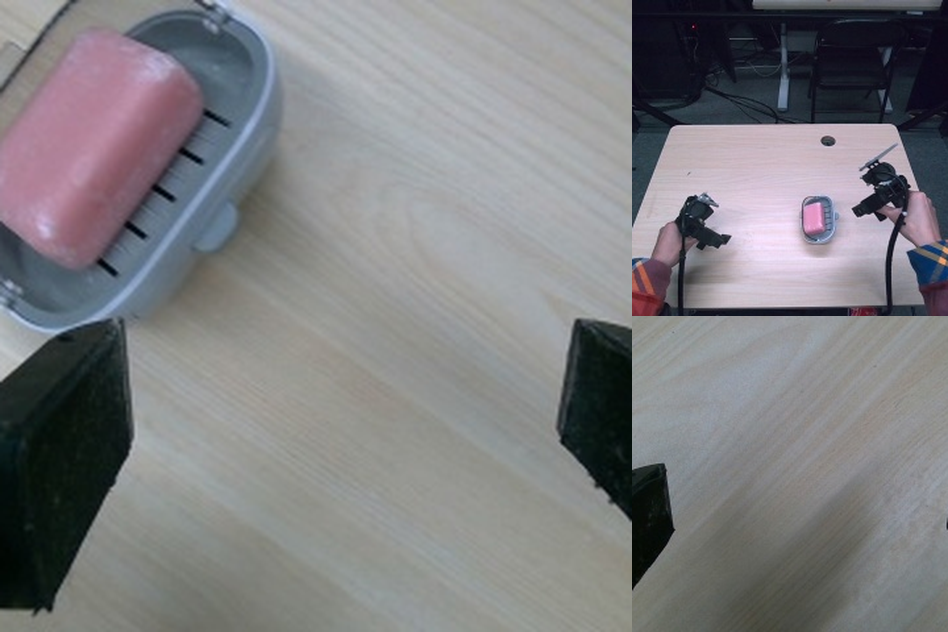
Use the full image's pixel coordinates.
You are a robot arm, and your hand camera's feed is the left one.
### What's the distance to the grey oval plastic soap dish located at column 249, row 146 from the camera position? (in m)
Somewhere near 0.203 m.

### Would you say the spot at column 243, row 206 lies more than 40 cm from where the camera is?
No.

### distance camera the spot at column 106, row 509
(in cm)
Maybe 23.8 cm.

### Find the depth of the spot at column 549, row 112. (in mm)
About 253 mm.

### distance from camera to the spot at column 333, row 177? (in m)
About 0.248 m.

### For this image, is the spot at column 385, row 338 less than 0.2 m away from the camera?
No.

